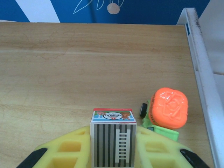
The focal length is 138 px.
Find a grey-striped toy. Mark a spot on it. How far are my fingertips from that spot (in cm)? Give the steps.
Where the fingertips would meet: pixel (113, 133), depth ≈ 9.4 cm
Grey-striped toy: pixel (112, 148), depth ≈ 7.0 cm
Forward = object depth − fingertip depth = 7.0 − 9.4 = -2.4 cm
Right of the fingertips ≈ -0.1 cm
Down from the fingertips ≈ 0.0 cm
Distance = √(forward² + right² + down²) = √((-2.4)² + (-0.1)² + 0.0²) = 2.4 cm
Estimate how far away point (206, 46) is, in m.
0.42
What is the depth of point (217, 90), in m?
0.11
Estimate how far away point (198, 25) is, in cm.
14.7
